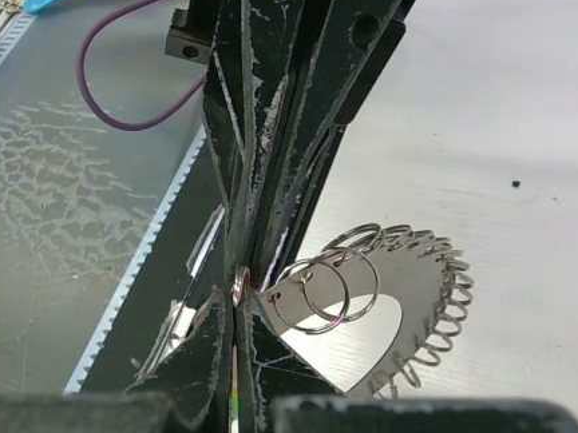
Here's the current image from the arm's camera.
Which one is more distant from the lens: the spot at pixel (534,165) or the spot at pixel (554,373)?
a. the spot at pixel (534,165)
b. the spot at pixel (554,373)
a. the spot at pixel (534,165)
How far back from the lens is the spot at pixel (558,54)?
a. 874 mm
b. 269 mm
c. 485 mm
c. 485 mm
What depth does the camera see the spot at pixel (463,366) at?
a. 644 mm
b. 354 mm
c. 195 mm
b. 354 mm
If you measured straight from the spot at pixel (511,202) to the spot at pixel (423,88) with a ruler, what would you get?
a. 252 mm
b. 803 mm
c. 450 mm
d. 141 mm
d. 141 mm
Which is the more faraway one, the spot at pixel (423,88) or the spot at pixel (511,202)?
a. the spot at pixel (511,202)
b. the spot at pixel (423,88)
b. the spot at pixel (423,88)
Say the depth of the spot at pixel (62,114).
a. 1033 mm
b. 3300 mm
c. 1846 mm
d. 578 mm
d. 578 mm
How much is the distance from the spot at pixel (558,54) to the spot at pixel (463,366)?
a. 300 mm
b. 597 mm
a. 300 mm
